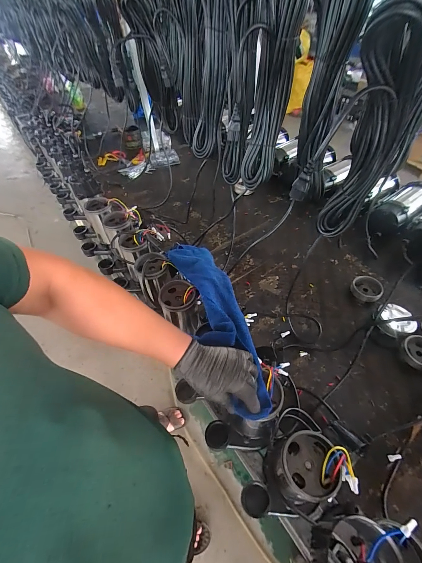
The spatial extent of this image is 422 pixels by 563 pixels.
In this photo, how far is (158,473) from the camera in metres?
0.309

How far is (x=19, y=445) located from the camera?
0.190m

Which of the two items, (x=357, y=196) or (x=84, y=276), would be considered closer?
(x=84, y=276)

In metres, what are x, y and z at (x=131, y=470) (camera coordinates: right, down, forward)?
(-0.082, 0.197, 0.267)

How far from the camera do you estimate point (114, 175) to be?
54.99 inches

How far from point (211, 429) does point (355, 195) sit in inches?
21.82

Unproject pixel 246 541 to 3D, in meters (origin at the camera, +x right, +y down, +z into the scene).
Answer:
(0.151, 1.055, 1.022)

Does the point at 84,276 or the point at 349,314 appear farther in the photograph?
the point at 349,314

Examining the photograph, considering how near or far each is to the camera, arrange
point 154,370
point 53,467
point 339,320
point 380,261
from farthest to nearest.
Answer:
1. point 154,370
2. point 380,261
3. point 339,320
4. point 53,467

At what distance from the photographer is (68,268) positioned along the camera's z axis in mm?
362

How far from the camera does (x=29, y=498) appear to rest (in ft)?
0.615

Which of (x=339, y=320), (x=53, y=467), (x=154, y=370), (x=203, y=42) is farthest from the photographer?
(x=154, y=370)

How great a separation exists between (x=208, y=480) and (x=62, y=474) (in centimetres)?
120.8

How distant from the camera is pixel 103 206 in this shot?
922mm

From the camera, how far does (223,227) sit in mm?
1055

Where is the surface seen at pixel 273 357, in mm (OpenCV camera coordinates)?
(156, 187, 620)

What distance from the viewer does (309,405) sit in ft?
2.030

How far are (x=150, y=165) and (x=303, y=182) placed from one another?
47.38 inches

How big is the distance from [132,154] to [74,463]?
1.674 m

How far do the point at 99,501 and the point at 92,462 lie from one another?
0.032 metres

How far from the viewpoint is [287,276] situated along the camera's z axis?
876 millimetres

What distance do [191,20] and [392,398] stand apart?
1.051 metres
